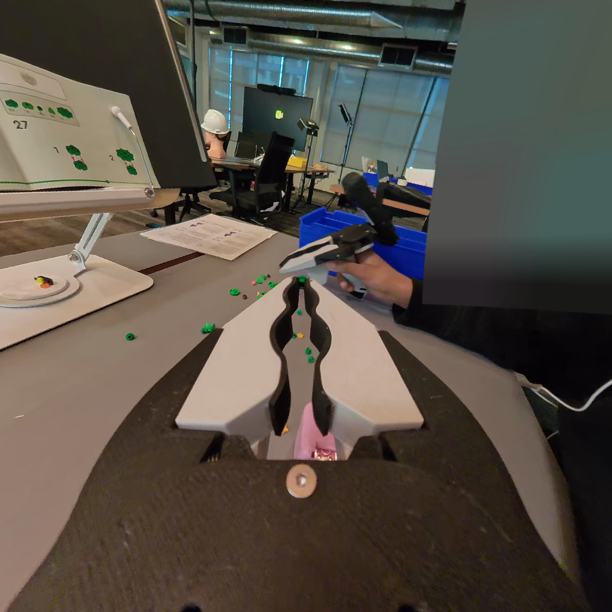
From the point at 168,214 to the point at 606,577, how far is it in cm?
276.8

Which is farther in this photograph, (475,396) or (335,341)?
(475,396)

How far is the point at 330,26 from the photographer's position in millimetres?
4109

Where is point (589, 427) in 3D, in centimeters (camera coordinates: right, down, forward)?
(27.1, 11.6, 24.5)

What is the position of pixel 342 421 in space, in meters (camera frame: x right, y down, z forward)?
(0.010, 0.031, 0.069)

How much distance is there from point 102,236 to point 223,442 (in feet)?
9.044

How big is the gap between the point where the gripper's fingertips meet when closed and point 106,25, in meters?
0.391

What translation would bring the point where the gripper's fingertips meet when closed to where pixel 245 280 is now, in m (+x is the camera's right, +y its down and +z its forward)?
(-0.110, -0.032, 0.317)

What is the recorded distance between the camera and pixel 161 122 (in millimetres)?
340

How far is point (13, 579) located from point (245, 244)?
568 millimetres

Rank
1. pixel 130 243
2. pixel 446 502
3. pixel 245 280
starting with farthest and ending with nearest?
pixel 130 243 > pixel 245 280 > pixel 446 502

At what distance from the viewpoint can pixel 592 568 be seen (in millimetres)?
185

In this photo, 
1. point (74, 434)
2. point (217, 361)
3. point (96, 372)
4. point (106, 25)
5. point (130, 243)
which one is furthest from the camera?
point (130, 243)

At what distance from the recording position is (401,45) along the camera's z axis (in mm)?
4550

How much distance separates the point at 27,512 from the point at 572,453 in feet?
1.431

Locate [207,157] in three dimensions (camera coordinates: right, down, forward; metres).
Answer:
(-0.158, -0.237, 0.410)

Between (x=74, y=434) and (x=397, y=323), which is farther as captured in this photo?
(x=397, y=323)

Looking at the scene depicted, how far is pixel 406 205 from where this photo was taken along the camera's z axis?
1.563 metres

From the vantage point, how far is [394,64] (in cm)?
478.5

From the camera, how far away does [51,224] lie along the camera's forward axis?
7.018ft

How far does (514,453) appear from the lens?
261mm

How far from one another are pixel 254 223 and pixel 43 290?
2.799m

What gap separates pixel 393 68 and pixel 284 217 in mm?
4040

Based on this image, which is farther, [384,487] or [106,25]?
[106,25]

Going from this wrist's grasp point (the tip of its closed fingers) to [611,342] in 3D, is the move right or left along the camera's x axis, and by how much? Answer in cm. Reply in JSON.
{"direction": "right", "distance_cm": 34.2}

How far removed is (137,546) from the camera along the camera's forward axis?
4.2 cm

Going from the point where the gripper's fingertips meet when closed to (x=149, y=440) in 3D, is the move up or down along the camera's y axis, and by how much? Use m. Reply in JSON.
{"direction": "down", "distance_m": 0.046}
